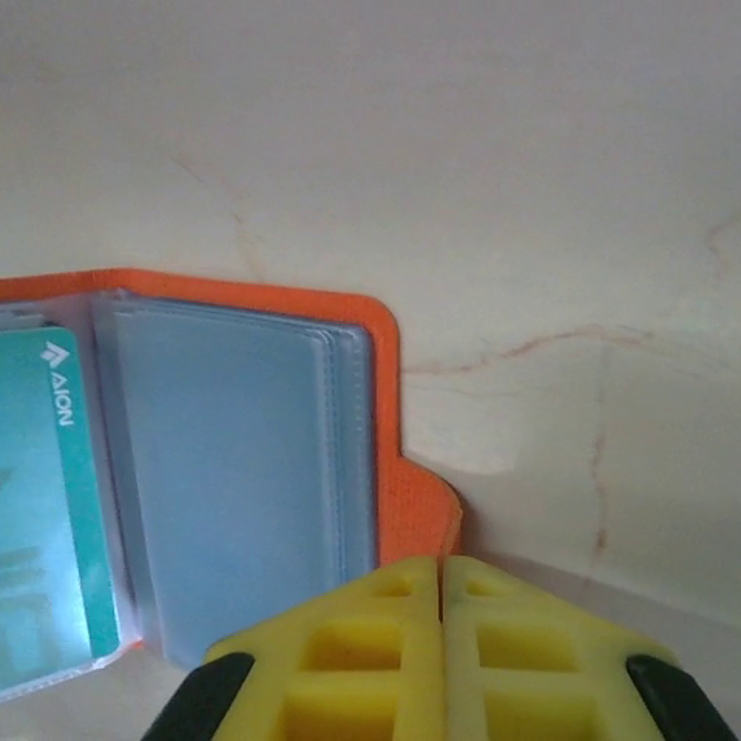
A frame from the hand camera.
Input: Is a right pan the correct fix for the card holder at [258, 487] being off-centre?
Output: No
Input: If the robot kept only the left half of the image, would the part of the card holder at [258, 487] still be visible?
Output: Yes
